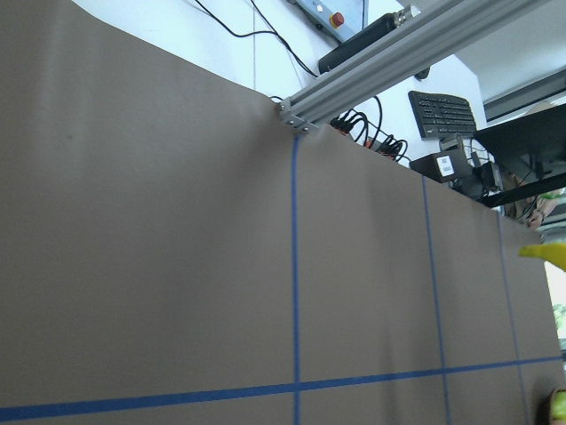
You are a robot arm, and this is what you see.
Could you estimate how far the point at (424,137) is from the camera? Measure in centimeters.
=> 118.8
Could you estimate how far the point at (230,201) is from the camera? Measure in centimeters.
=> 52.1
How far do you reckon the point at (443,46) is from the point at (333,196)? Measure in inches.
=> 10.8
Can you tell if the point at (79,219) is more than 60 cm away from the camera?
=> nope
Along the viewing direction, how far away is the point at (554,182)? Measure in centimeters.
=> 116.6
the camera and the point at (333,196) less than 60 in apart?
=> yep
